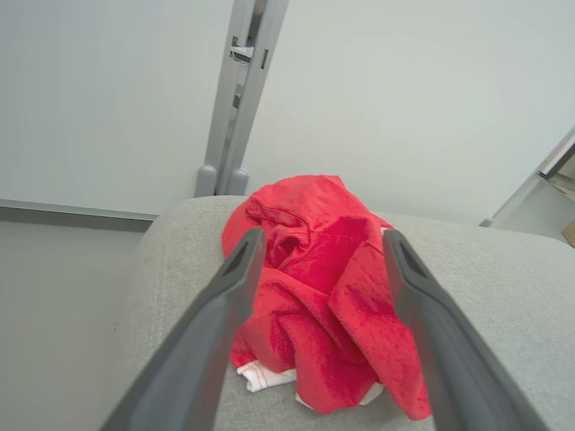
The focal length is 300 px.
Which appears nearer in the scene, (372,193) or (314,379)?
(314,379)

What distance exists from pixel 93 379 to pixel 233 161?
477 millimetres

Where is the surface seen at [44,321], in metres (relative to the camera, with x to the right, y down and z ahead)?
(-0.431, 0.189, 0.545)

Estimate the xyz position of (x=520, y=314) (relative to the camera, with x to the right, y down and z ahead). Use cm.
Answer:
(34.6, 14.8, 40.3)

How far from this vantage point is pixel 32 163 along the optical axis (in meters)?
0.593

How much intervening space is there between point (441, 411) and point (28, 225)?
2.839ft

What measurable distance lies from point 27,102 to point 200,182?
0.321 metres

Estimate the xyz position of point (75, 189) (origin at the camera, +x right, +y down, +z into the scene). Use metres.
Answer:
(-0.441, -0.055, 0.645)

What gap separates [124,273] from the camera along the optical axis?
663mm

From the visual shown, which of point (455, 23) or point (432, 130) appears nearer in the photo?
point (455, 23)

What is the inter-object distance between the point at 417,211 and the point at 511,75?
1.447 feet

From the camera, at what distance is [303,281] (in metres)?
0.242

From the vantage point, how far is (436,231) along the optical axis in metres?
0.536

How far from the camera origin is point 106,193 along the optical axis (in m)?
0.667

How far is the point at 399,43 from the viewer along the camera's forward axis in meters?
0.578

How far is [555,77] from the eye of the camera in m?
0.690

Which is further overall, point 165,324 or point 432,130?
point 432,130

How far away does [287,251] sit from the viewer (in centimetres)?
25.8

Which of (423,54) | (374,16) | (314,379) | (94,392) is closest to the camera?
(314,379)

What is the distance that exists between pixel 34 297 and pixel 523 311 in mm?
842

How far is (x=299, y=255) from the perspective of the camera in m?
0.247

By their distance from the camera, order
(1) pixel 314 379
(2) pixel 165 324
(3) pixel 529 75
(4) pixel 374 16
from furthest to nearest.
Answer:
(3) pixel 529 75 > (4) pixel 374 16 > (2) pixel 165 324 > (1) pixel 314 379

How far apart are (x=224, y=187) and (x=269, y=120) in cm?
19.3
